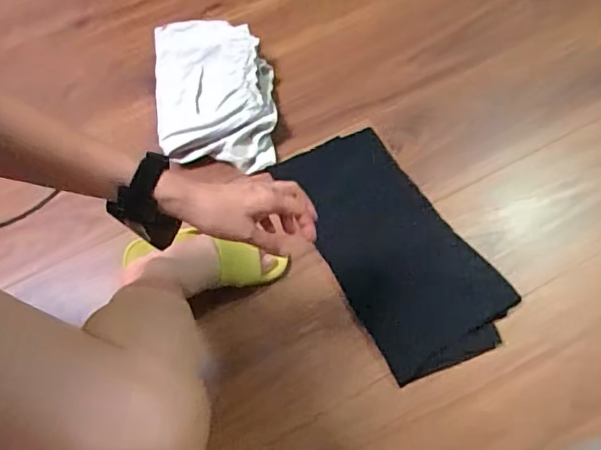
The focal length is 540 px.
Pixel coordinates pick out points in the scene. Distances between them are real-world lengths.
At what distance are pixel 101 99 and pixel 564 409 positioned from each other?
0.902m

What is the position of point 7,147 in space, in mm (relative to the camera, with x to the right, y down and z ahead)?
(-249, -66, 455)

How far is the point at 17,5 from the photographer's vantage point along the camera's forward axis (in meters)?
1.006

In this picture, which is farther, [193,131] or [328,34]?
[328,34]

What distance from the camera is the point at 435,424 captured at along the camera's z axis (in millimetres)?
740

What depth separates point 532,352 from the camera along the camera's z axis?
2.549 feet

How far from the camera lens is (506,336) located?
2.571ft

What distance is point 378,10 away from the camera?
105.6cm

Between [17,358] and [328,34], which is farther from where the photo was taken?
[328,34]

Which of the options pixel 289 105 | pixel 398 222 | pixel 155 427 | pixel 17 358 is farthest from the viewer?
pixel 289 105

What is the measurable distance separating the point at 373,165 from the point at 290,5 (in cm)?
42.9

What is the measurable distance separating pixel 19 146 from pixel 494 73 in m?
0.828

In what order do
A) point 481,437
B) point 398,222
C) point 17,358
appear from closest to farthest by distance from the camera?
point 17,358, point 481,437, point 398,222

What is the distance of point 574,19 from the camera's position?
3.452 ft

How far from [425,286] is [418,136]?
26.8 cm

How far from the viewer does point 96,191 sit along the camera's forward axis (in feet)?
1.600

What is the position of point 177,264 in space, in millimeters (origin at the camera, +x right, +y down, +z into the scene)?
(-164, 53, 715)

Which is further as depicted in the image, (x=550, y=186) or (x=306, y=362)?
(x=550, y=186)

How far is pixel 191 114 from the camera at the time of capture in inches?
35.39

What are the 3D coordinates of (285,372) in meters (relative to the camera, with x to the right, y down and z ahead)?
(-0.021, 0.211, 0.770)

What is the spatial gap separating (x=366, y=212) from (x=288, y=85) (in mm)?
283

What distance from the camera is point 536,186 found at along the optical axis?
895 mm

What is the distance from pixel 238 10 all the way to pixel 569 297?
79.8 centimetres
